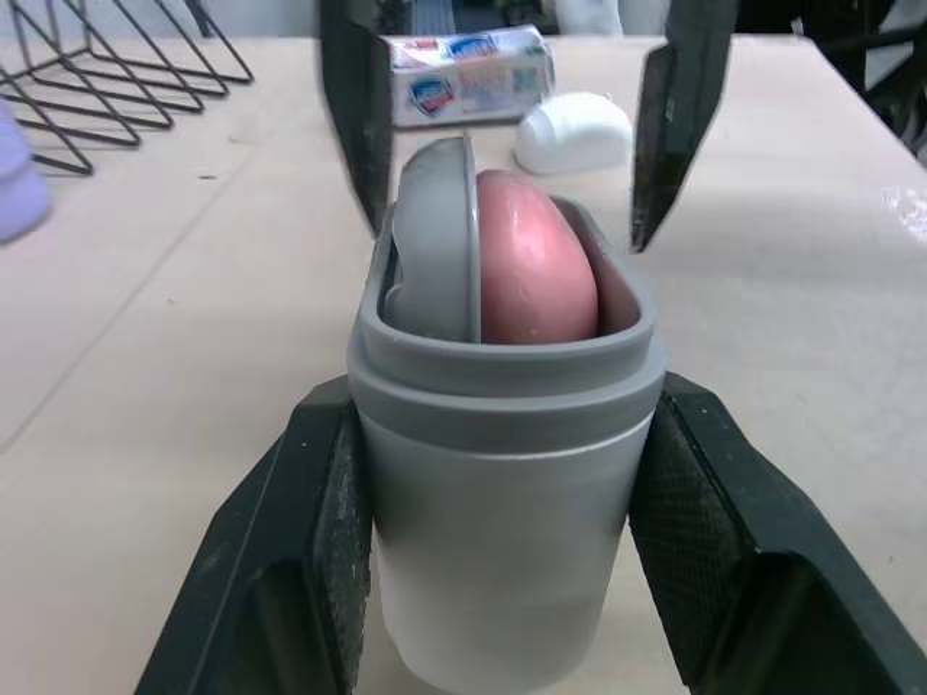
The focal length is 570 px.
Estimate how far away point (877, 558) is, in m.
0.154
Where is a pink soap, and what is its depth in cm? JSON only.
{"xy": [533, 259], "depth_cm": 7.6}
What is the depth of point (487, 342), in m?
0.077
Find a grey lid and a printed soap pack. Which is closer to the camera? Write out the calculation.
Grey lid: pixel (433, 239), depth ≈ 7.1 cm
Printed soap pack: pixel (472, 74), depth ≈ 35.1 cm
Compare the depths: 7.1 < 35.1
Closer to the camera: grey lid
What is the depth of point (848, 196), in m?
0.295
